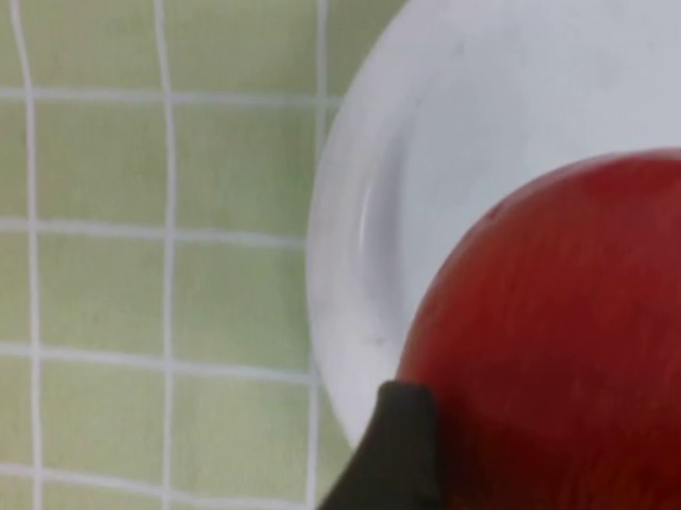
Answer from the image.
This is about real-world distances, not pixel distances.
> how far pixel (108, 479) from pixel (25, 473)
1.2 inches
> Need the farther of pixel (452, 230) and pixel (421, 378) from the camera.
Pixel (452, 230)
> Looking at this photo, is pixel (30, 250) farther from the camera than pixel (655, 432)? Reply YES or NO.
YES
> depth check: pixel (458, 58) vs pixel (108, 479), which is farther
Pixel (108, 479)
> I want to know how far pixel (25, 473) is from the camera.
12.1 inches
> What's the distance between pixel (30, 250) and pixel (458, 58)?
6.1 inches
